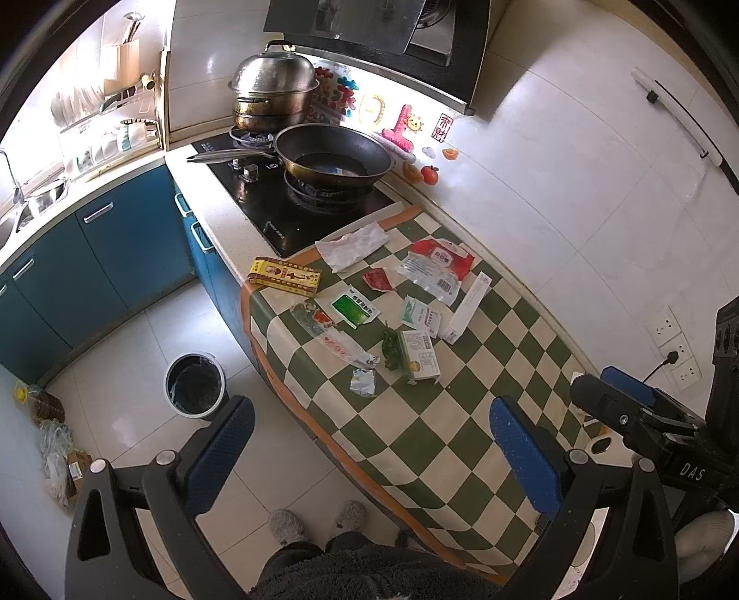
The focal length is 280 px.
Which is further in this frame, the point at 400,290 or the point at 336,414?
the point at 400,290

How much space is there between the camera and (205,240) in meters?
0.655

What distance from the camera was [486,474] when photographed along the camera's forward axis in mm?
446

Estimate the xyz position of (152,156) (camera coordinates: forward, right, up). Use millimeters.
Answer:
(672, -797, 577)

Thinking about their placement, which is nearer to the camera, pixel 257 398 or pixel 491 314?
pixel 491 314

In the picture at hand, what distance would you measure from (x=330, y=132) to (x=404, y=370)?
0.699 metres

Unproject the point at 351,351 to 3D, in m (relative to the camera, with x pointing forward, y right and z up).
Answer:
(0.506, -0.034, -0.068)

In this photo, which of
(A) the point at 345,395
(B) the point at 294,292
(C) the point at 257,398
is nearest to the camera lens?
(A) the point at 345,395

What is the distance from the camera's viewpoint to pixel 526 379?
594 mm

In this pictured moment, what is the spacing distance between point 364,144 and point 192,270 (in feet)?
3.555

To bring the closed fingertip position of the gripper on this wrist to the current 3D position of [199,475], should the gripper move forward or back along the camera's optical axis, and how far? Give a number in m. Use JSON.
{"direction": "back", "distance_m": 0.064}

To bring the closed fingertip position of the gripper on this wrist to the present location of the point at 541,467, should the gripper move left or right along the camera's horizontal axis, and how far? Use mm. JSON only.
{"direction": "right", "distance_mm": 55}

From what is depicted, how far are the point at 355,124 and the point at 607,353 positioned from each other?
1081 mm

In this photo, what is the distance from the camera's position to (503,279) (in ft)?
2.434

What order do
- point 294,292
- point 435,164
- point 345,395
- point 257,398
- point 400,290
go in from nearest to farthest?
point 345,395, point 294,292, point 400,290, point 435,164, point 257,398

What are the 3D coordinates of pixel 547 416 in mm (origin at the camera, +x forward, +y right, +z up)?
(554, 430, -249)

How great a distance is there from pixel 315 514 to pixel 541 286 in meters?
1.170

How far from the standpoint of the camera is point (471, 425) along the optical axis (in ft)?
1.630

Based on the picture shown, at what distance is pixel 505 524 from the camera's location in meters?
0.394

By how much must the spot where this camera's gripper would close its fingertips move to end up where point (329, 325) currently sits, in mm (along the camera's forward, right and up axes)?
(396, -76, 13)

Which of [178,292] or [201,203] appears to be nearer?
[201,203]

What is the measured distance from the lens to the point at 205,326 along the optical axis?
1.220m

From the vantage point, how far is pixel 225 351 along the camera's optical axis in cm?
119.3

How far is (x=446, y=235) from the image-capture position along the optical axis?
30.35 inches

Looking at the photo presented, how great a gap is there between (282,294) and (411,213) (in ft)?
1.549

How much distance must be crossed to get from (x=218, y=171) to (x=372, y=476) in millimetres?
919

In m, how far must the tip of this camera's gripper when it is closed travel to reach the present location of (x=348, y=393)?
0.353
